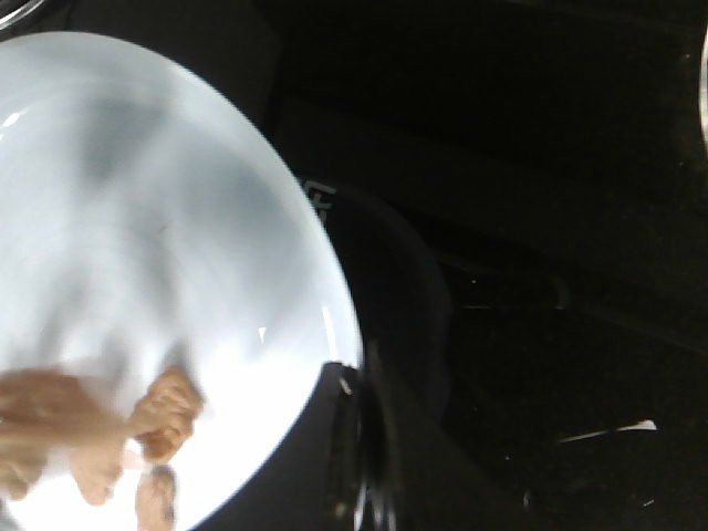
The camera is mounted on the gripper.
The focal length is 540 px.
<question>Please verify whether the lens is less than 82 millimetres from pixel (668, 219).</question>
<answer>Nope</answer>
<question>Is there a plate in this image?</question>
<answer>Yep</answer>
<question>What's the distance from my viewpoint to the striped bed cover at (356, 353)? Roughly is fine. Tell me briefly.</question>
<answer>No striped bed cover in view, so I can't say.</answer>
